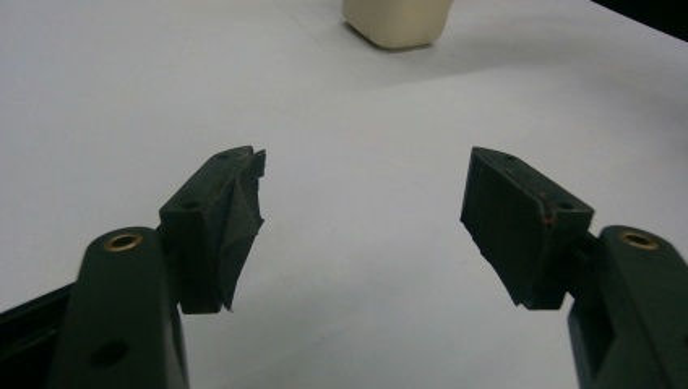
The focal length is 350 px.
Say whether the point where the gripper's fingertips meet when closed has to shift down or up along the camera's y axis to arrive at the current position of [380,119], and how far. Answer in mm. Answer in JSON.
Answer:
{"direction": "up", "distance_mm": 48}

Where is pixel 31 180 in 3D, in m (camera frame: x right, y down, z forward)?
(-0.146, -0.007, 0.163)

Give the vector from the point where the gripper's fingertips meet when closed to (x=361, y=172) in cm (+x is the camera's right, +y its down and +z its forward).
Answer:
(0.5, -0.8, 9.6)

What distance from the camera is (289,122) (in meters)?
0.225

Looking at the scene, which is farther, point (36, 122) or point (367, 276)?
point (36, 122)

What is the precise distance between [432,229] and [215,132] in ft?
0.446

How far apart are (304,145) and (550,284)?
0.519 ft

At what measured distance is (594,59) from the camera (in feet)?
1.292

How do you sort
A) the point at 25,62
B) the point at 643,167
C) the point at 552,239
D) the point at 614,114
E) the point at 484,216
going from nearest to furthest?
the point at 552,239 → the point at 484,216 → the point at 25,62 → the point at 643,167 → the point at 614,114

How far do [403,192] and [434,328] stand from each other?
7.7 cm

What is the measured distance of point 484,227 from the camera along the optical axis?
0.328 ft

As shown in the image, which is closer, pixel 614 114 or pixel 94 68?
pixel 94 68

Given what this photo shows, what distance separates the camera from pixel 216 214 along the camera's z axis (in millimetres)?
79

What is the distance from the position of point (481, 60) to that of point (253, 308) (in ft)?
1.037

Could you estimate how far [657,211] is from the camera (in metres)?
0.222

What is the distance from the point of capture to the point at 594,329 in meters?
0.067

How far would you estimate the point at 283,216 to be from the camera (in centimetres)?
17.2

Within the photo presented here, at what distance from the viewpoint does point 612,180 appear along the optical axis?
0.779 ft

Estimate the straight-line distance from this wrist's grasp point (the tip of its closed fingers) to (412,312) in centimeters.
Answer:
7.2

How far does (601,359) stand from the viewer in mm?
64

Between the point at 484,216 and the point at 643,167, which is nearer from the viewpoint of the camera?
the point at 484,216

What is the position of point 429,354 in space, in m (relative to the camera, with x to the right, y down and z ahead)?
(0.033, 0.062, 0.137)

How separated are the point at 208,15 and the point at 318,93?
5.89 inches

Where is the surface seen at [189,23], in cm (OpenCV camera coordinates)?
(-13.3, -14.7, 29.9)

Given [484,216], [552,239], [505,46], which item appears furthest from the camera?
[505,46]

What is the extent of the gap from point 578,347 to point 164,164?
0.187 m

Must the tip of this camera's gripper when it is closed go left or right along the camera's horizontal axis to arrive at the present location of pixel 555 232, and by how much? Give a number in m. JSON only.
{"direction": "right", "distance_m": 0.041}
